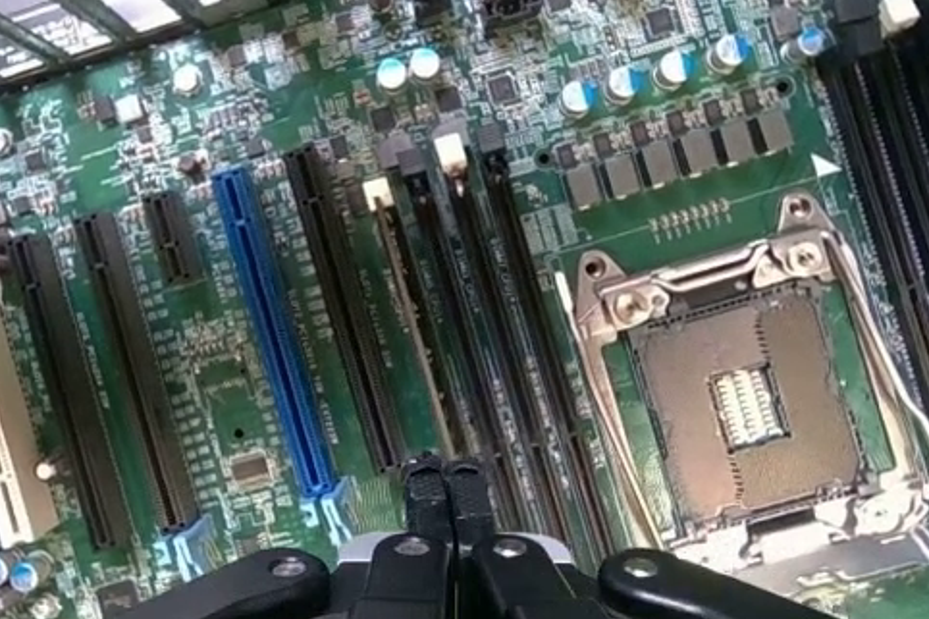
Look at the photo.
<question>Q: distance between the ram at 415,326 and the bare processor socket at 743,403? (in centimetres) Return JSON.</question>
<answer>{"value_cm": 9.0}</answer>
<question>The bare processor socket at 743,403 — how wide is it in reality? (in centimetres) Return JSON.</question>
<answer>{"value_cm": 7.7}</answer>
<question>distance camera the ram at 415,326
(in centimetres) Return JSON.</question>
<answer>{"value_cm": 20.6}</answer>
